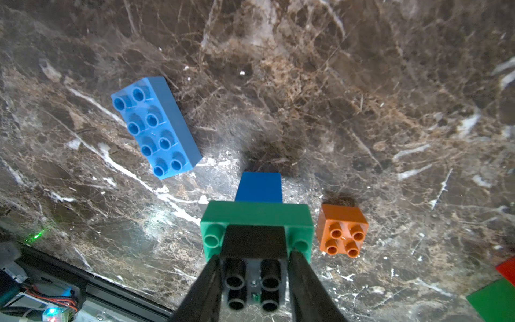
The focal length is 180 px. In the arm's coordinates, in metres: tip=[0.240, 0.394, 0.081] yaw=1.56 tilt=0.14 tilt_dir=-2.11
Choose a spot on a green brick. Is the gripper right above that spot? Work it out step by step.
Green brick: at (224, 213)
Going straight down, the gripper lands at: (258, 263)
Gap right in the picture ≈ -0.023 m
Gap up in the picture ≈ 0.015 m
Picture right, in the arm's axes = (cos(yaw), sin(yaw)) = (cos(1.56), sin(1.56)) = (0.011, 1.000)
Picture up, in the arm's axes = (-sin(yaw), cos(yaw)) = (-1.000, 0.011)
Move = gap right × picture right + gap up × picture up = -0.023 × (0.011, 1.000) + 0.015 × (-1.000, 0.011) = (-0.015, -0.023) m
Goal = tip + move = (0.240, 0.394) + (-0.015, -0.023) = (0.225, 0.371) m
Length of the move = √((-0.015)² + (-0.023)²) = 0.027 m
Lined up (within 0.02 m)? 0.027 ≥ 0.02, so no
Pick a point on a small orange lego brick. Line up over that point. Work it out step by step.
Small orange lego brick: at (342, 227)
Going straight down, the gripper lands at: (258, 263)
Gap right in the picture ≈ 0.060 m
Gap up in the picture ≈ -0.015 m (measured in the arm's xy plane; from this camera angle, the point appears above the landing spot)
Picture right, in the arm's axes = (cos(yaw), sin(yaw)) = (cos(1.56), sin(1.56)) = (0.011, 1.000)
Picture up, in the arm's axes = (-sin(yaw), cos(yaw)) = (-1.000, 0.011)
Move = gap right × picture right + gap up × picture up = 0.060 × (0.011, 1.000) + (-0.015) × (-1.000, 0.011) = (0.016, 0.060) m
Goal = tip + move = (0.240, 0.394) + (0.016, 0.060) = (0.256, 0.454) m
Length of the move = √(0.016² + 0.060²) = 0.062 m
Lined up before moving (within 0.02 m)? 0.062 ≥ 0.02, so no
